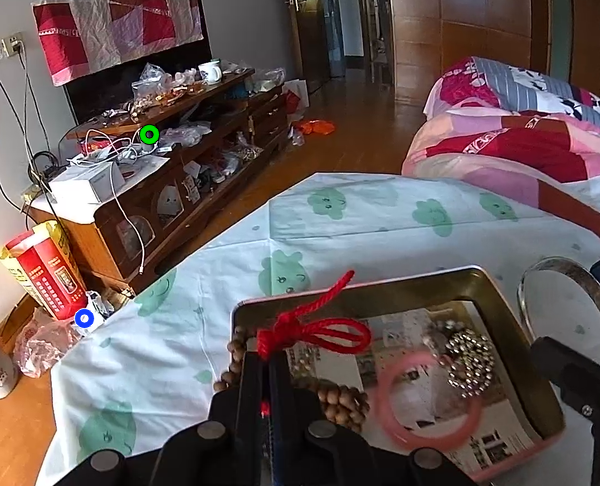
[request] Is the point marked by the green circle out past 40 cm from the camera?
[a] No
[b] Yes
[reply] [b] Yes
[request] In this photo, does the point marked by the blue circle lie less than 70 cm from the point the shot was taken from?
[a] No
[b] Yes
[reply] [a] No
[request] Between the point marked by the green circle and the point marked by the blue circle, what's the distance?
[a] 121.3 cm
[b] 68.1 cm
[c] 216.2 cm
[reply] [b] 68.1 cm
